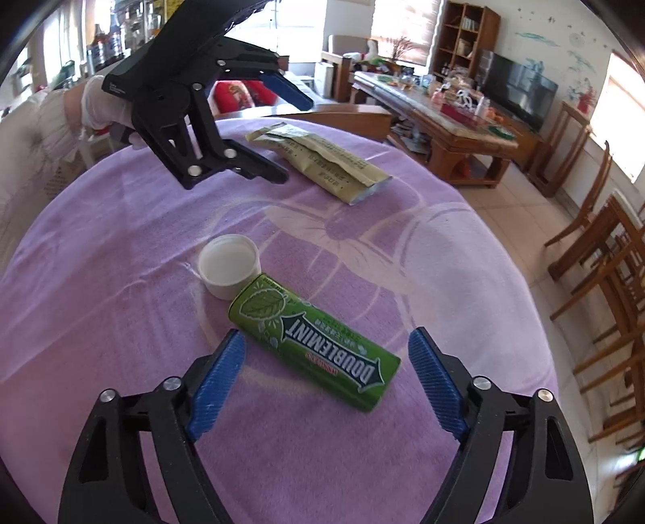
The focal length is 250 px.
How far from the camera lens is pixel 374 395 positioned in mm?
93

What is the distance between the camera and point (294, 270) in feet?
0.477

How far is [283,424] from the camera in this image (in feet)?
0.321

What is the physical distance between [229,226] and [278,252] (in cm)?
4.2

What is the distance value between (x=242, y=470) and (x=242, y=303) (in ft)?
0.267

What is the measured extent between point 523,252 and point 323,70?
2.735 metres

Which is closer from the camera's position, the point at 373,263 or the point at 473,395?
the point at 473,395

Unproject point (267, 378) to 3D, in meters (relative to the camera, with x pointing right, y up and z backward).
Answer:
(-0.026, -0.051, -0.110)

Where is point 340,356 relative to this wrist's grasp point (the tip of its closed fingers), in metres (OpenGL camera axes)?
(0.006, 0.000, 0.028)

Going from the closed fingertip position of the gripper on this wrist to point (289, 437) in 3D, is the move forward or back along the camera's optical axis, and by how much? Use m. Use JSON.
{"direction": "back", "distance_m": 0.035}

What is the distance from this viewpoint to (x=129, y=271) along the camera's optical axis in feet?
0.445

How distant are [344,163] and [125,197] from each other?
21.1cm

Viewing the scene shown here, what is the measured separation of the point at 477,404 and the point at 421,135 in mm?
1978

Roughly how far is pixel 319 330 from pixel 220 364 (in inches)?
1.76

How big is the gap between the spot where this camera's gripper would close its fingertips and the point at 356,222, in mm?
84

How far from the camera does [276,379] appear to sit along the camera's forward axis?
110mm

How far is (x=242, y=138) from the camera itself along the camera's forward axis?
0.231 meters

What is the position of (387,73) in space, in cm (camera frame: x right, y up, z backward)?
(75.0, 230.6, -216.4)

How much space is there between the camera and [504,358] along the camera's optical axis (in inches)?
4.41

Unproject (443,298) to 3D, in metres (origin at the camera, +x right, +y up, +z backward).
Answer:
(0.072, -0.016, -0.137)

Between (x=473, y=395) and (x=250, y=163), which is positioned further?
(x=250, y=163)

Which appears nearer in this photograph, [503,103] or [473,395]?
[473,395]

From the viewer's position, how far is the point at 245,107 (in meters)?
0.861

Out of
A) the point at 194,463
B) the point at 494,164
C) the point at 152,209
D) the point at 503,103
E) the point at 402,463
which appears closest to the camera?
the point at 194,463

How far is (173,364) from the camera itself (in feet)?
0.351

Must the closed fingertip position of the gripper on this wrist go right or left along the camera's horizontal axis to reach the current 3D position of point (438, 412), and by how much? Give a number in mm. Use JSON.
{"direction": "right", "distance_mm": 42}

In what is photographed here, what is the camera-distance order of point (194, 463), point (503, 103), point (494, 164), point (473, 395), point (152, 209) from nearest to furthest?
point (194, 463) → point (473, 395) → point (152, 209) → point (494, 164) → point (503, 103)
